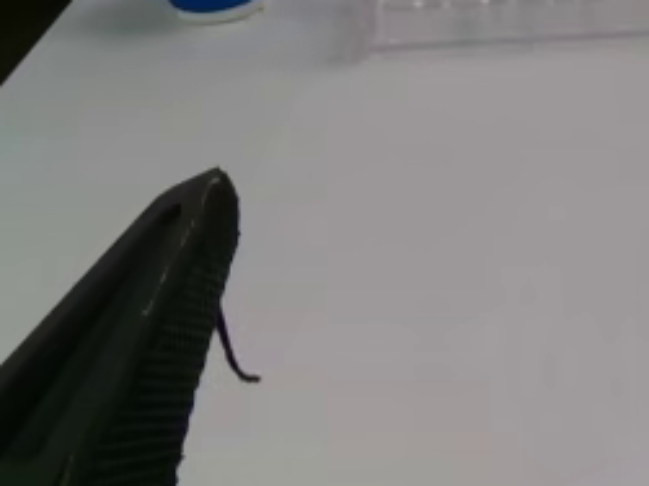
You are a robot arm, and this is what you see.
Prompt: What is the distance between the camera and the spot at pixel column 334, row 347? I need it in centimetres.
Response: 31.1

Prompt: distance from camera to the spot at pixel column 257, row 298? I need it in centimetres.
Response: 33.8

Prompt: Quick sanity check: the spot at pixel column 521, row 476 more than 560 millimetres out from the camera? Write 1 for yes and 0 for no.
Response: 0

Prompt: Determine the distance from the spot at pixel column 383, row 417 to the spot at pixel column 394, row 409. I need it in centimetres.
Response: 0.4

